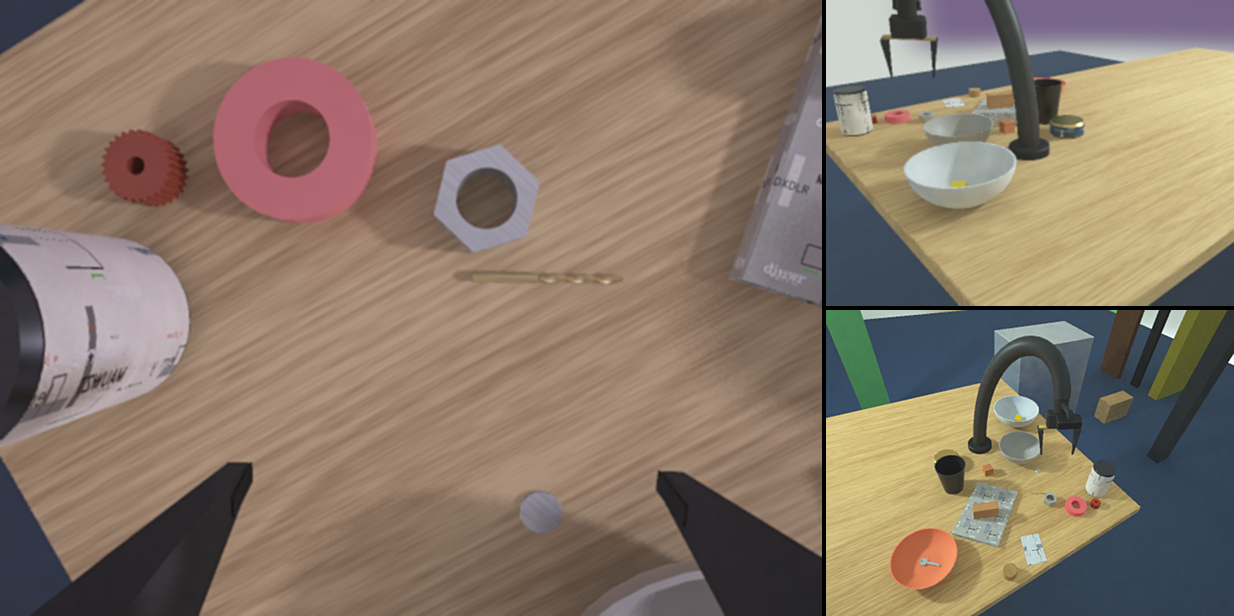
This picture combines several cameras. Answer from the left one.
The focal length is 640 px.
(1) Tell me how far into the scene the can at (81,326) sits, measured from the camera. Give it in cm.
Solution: Maybe 20.4 cm.
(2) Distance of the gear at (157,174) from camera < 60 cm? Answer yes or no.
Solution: yes
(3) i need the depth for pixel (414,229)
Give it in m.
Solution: Estimated at 0.282 m.
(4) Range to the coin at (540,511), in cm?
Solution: 28.1 cm from the camera.
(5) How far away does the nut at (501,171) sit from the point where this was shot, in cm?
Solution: Approximately 25.8 cm.
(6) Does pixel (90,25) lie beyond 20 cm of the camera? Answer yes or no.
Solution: yes
